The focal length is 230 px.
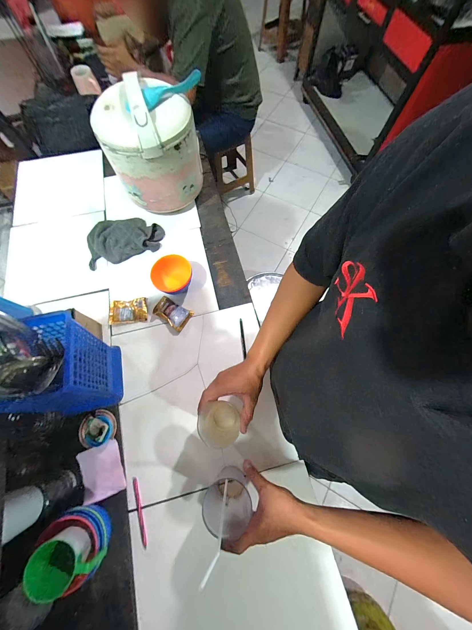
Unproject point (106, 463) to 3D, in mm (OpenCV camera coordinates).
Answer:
(-288, 331, 512)

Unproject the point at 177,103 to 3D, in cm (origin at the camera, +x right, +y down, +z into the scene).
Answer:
(-14.8, -53.1, 57.8)

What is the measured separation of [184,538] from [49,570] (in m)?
0.228

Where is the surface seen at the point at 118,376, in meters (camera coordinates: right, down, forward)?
(-0.195, 0.102, 0.383)

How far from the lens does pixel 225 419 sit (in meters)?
0.548

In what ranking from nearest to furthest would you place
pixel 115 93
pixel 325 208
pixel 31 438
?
pixel 31 438, pixel 115 93, pixel 325 208

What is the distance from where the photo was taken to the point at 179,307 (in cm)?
64.4

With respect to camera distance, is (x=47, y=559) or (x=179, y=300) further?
(x=179, y=300)

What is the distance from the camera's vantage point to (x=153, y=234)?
741mm

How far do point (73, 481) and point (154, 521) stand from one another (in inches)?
7.53

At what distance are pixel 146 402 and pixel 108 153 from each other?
636 mm

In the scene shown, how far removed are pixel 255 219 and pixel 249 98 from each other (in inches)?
29.26

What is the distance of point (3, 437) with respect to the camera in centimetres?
43.5

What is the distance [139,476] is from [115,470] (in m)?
0.053

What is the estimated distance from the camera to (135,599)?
17.70 inches

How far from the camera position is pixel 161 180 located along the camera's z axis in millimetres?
642

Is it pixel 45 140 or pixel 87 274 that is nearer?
pixel 87 274

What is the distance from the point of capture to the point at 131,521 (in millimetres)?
494

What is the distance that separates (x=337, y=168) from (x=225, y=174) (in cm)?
99.8

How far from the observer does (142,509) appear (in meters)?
0.503

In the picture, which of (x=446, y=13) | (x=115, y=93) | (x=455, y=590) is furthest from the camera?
(x=446, y=13)

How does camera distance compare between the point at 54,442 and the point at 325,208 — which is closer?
the point at 54,442

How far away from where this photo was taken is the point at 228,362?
597 mm
